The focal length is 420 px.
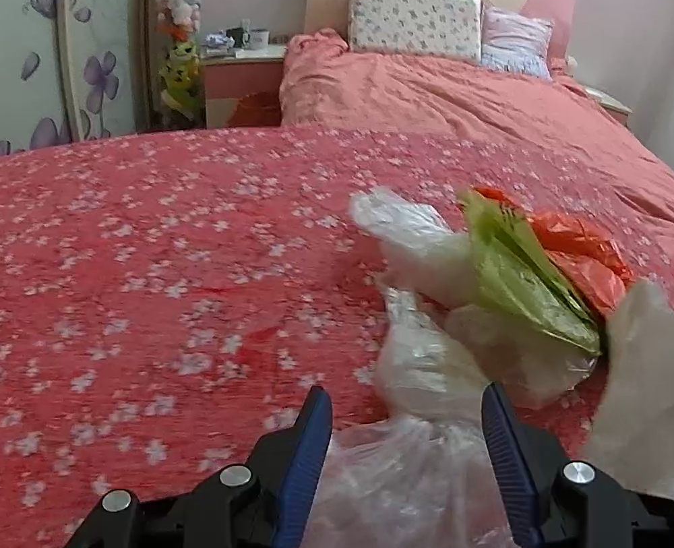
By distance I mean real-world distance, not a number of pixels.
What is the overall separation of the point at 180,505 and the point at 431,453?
86 millimetres

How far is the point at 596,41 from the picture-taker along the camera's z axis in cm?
201.6

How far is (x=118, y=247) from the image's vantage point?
238mm

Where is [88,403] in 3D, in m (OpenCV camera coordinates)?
(-0.115, 0.055, 0.158)

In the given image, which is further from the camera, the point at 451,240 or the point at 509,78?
the point at 509,78

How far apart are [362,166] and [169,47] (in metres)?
2.129

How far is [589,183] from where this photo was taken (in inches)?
14.10

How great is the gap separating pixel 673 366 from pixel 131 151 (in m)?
0.406

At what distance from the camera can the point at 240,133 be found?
37.0 centimetres

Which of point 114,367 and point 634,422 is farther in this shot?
point 114,367

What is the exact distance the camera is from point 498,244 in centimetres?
15.8

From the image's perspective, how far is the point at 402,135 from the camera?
0.385 m

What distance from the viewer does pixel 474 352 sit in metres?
0.168

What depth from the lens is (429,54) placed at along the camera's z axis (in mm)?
1812

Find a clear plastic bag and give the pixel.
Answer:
(410, 526)

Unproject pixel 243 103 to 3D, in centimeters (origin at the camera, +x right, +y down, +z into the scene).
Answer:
(-47.0, -81.0, 185.4)

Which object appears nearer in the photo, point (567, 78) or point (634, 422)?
point (634, 422)

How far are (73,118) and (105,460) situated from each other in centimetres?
173.0
